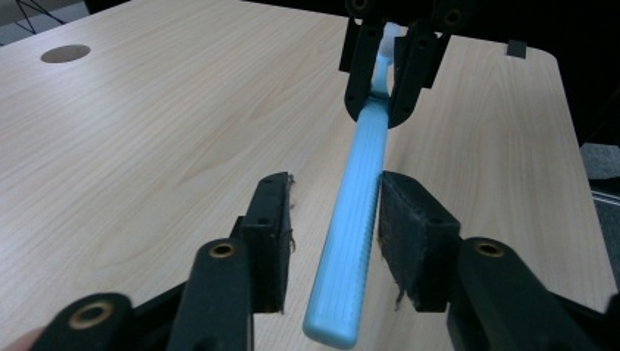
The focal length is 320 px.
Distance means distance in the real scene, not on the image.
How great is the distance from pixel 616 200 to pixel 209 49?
4.283ft

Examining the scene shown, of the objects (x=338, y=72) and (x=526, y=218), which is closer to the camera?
(x=526, y=218)

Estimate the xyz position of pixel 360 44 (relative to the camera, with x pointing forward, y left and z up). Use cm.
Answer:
(12.6, -2.0, 5.2)

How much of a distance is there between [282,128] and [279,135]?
10mm

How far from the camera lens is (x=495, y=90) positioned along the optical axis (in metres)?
0.317

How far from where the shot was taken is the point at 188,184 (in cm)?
22.1

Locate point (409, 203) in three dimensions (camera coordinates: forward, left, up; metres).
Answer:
(0.077, -0.024, -0.007)

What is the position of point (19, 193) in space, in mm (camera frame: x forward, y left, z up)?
(213, 195, -12)

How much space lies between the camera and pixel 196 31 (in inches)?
16.28

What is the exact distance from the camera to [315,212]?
20.5 cm

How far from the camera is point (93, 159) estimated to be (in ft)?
0.782

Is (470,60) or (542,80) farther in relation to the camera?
(470,60)

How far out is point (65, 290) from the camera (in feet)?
0.545

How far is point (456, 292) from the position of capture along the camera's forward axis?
67 mm

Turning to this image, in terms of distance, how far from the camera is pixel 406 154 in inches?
9.64

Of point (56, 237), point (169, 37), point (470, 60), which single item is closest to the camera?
point (56, 237)

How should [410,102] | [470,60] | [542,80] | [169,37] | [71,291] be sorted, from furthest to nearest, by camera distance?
[169,37] > [470,60] > [542,80] > [71,291] > [410,102]

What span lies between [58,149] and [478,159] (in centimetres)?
32.5

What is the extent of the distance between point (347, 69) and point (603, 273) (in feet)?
0.596

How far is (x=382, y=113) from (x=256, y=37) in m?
0.315

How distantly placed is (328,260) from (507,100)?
0.302m

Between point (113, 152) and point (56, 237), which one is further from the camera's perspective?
point (113, 152)

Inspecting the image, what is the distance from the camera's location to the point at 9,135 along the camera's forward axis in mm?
257
